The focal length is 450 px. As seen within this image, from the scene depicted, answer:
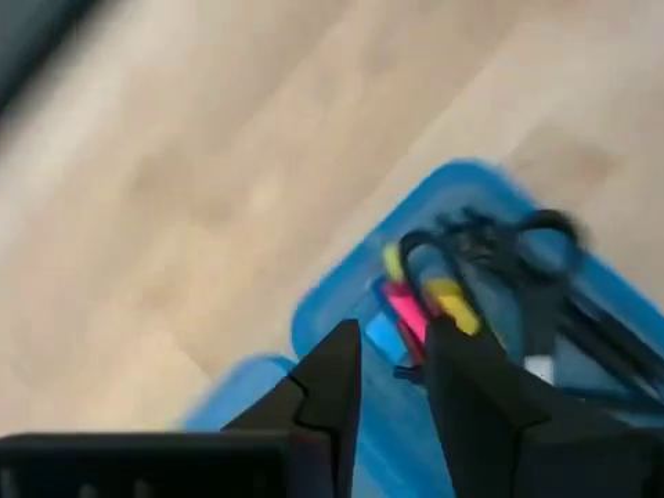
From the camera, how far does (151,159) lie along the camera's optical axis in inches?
11.49

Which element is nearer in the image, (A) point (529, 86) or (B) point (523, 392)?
(B) point (523, 392)

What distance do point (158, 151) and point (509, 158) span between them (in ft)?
0.699

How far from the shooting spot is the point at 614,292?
0.689 ft

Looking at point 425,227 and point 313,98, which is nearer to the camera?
point 425,227

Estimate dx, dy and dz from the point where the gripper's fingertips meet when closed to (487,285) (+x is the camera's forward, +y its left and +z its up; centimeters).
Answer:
(11.6, -6.6, 0.2)

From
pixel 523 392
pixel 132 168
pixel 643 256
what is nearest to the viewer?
pixel 523 392

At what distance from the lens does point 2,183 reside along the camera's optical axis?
0.326 metres

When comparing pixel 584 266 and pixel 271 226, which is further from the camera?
pixel 271 226

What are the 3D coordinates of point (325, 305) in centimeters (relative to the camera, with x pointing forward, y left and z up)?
(25.0, 0.3, -3.1)

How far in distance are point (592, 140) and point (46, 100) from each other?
351 mm

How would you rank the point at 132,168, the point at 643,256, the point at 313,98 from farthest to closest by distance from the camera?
the point at 132,168 → the point at 313,98 → the point at 643,256

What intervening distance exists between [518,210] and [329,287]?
107 millimetres

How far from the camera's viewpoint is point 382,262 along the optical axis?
0.797 ft

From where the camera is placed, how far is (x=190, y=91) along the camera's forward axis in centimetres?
28.8

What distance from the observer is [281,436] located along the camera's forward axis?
3.6 centimetres

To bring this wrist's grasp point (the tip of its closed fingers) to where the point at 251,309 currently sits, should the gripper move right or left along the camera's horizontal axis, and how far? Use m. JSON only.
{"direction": "left", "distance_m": 0.061}

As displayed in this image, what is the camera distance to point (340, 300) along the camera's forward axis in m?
0.248

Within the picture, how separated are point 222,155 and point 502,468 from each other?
24.9 cm

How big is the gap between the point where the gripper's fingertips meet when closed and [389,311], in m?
0.131

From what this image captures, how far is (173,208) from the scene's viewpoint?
28.4 centimetres

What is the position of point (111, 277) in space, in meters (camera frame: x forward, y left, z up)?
(0.293, 0.143, -0.018)

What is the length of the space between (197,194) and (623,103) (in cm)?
24.0

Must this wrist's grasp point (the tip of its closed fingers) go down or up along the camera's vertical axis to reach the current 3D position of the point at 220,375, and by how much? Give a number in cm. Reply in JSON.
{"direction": "down", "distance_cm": 5.4}

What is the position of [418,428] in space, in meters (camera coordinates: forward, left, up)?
(0.229, -0.045, -0.093)

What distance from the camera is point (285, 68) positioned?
0.887ft

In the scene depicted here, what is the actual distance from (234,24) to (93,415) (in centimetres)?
26.4
